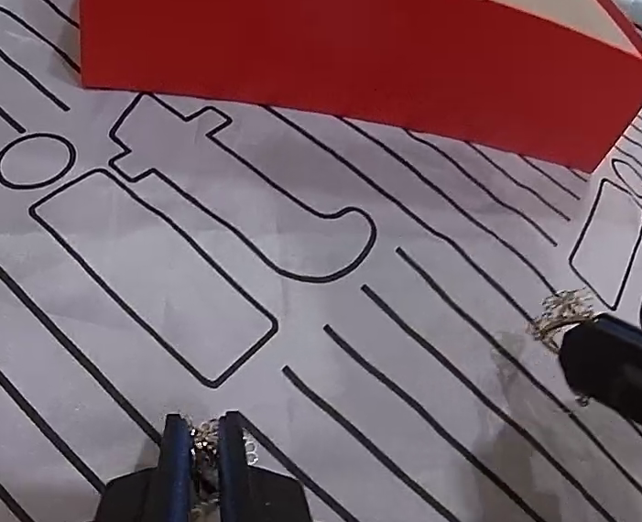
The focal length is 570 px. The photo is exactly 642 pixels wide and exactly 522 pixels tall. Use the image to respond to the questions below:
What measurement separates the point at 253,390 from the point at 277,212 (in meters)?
0.059

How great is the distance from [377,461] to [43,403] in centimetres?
8.7

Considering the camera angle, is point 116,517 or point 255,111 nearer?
point 116,517

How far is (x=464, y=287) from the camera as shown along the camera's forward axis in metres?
0.182

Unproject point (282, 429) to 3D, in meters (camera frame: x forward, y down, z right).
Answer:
(0.139, 0.043, -0.009)

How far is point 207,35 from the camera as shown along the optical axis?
17.4 cm

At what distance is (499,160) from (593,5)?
0.108m

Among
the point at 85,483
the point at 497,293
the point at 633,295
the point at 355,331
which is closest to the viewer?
the point at 85,483

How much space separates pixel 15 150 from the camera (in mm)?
159

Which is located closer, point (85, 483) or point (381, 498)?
point (85, 483)

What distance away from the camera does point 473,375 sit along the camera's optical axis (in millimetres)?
166

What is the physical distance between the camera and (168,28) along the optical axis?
16.9cm

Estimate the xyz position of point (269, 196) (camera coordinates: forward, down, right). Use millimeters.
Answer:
(178, -21, -16)

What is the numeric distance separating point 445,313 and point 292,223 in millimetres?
56

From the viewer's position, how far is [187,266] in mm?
155

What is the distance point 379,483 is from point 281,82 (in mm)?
136

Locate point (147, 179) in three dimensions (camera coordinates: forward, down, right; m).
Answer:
(0.169, -0.026, -0.053)

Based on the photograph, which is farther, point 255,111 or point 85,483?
point 255,111

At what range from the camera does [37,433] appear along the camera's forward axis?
118mm

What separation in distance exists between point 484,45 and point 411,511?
0.151m

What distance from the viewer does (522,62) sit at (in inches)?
7.50

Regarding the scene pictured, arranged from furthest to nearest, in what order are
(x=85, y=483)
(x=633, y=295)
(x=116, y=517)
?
(x=633, y=295), (x=85, y=483), (x=116, y=517)

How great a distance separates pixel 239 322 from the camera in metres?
0.151
